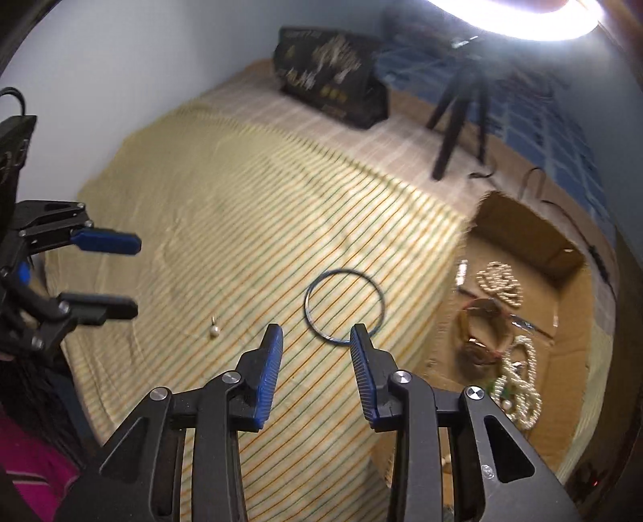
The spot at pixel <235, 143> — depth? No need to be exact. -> 32 cm
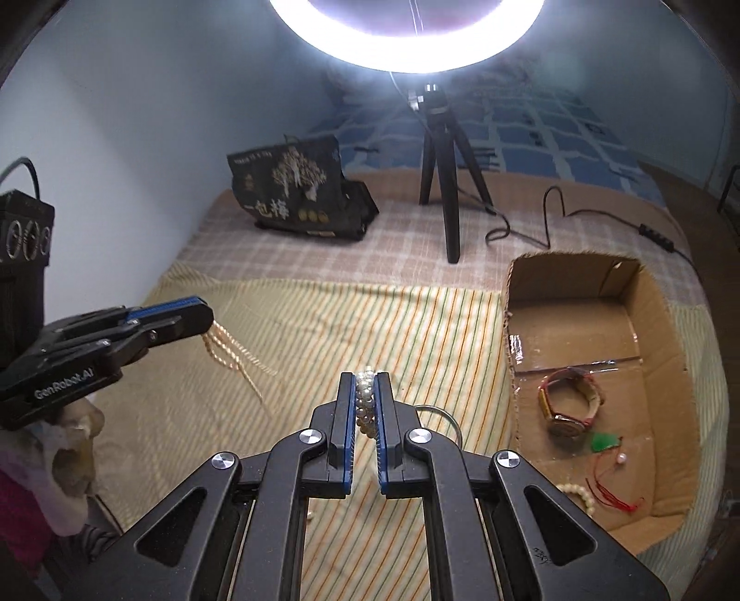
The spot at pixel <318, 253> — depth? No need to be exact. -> 39 cm
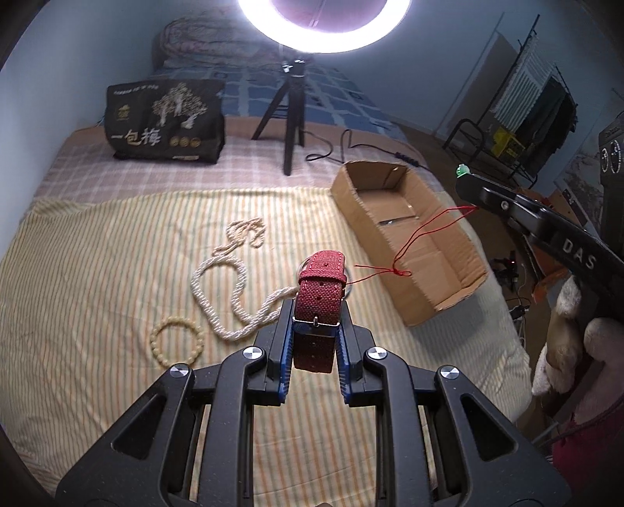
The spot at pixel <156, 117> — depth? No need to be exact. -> 29 cm
